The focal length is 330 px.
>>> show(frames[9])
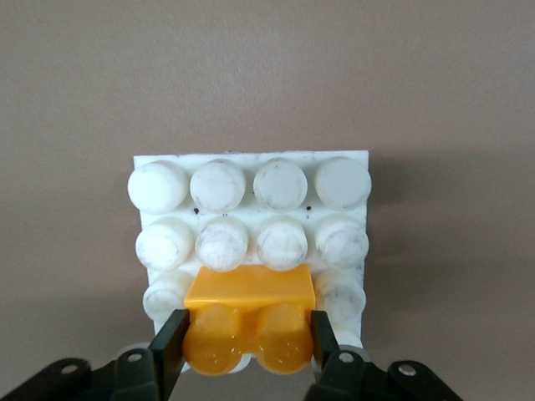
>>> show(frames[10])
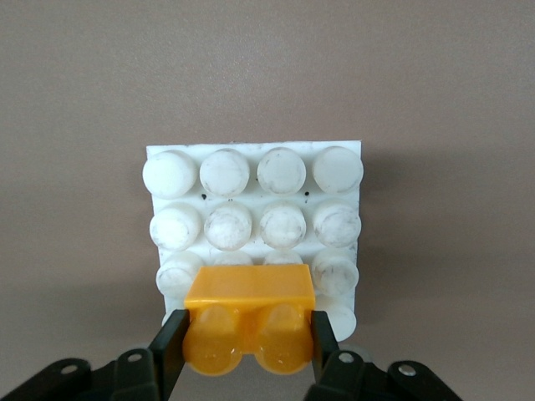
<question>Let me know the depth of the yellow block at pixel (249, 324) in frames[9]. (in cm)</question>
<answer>about 14.8 centimetres</answer>
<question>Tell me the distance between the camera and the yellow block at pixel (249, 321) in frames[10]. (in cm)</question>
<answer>about 14.8 centimetres</answer>
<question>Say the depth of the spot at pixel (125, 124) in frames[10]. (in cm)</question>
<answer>about 19.4 centimetres</answer>
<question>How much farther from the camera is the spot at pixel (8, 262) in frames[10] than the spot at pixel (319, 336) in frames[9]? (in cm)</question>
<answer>8.6 centimetres</answer>
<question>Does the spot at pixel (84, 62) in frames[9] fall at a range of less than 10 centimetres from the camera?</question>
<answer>no</answer>
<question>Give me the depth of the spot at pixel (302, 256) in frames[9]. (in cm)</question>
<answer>about 16.7 centimetres</answer>
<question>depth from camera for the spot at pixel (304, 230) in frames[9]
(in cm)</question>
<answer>about 17.7 centimetres</answer>
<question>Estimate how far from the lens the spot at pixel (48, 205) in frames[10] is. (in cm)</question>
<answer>about 20.6 centimetres</answer>
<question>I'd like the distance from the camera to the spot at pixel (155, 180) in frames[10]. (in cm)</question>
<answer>about 18.0 centimetres</answer>
